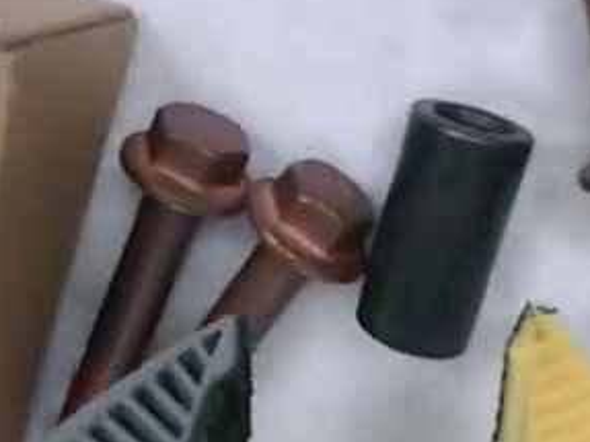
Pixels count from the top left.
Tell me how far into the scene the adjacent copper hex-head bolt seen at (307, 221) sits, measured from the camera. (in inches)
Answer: 5.9 in
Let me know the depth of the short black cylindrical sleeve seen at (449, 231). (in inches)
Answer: 5.6 in
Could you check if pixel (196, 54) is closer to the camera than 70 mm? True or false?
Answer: false
